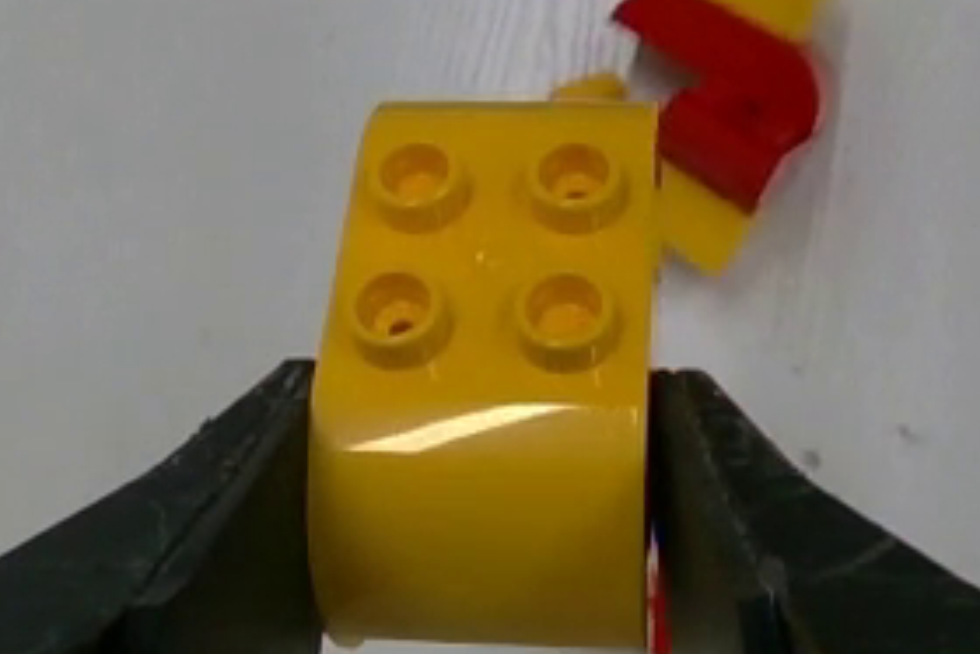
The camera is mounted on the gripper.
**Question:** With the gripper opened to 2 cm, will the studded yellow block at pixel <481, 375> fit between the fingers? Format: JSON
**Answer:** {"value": false}

